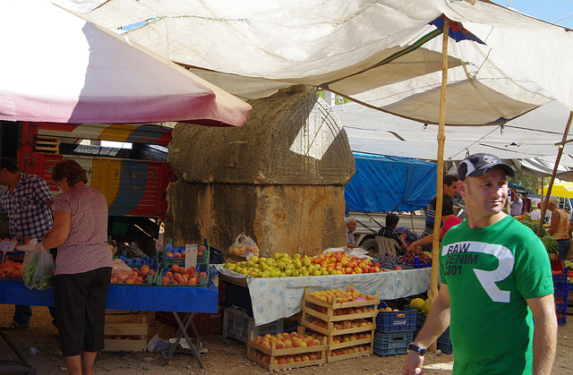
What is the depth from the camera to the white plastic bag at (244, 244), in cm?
619.9
